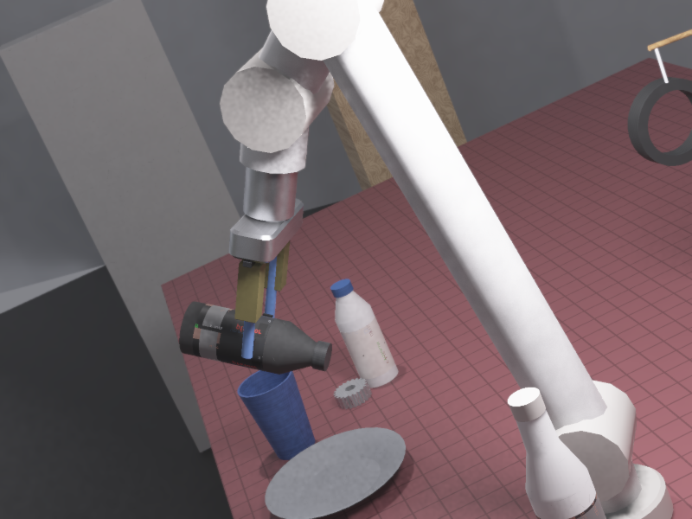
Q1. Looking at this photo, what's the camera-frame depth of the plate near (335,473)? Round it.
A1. about 165 cm

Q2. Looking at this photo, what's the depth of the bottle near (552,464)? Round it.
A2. about 117 cm

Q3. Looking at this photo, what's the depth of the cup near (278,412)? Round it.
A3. about 171 cm

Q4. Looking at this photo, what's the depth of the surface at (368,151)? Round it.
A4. about 296 cm

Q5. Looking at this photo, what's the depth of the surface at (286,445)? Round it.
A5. about 173 cm

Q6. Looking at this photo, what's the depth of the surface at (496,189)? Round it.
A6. about 238 cm

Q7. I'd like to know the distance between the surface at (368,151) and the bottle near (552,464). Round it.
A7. about 185 cm

